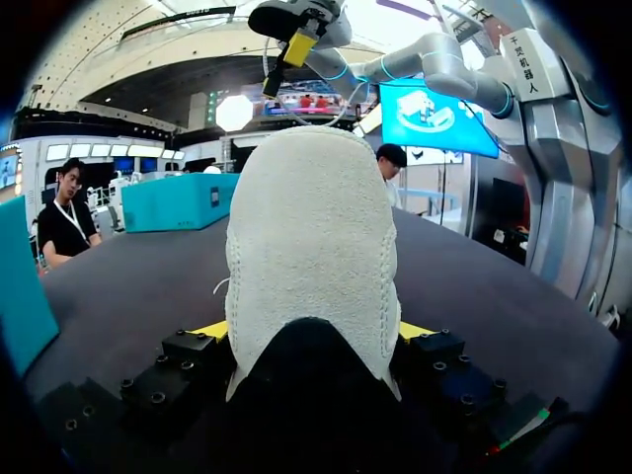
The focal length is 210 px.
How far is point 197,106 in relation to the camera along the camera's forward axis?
429.7 cm

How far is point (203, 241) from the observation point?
36.8 cm

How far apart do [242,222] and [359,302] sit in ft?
0.17

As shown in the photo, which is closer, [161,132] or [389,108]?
[389,108]

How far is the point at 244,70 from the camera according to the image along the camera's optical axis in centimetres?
371.3

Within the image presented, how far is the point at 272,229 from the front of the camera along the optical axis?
0.234ft

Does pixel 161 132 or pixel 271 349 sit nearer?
pixel 271 349

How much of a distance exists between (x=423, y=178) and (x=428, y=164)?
0.991 feet

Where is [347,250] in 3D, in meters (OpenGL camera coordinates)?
(0.011, -0.003, -0.070)

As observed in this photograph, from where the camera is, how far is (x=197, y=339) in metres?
0.07

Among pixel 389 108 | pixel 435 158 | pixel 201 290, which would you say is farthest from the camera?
pixel 435 158

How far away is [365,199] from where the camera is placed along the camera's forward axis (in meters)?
0.07

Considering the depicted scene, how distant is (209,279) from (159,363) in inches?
7.16

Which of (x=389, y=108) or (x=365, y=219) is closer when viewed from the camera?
(x=365, y=219)

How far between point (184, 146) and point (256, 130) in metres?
2.27

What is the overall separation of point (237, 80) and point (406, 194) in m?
5.23

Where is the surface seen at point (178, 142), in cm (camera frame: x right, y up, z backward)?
(-403.1, 293.6, -470.6)

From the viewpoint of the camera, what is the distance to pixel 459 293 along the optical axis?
18.7 cm

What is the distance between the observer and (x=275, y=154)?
74 mm

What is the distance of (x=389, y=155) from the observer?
1.35m

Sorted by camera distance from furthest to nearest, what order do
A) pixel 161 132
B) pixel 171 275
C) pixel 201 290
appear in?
pixel 161 132 → pixel 171 275 → pixel 201 290

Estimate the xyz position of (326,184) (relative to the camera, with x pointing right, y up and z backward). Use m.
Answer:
(0.004, 0.020, -0.072)

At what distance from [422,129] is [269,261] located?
1793 millimetres
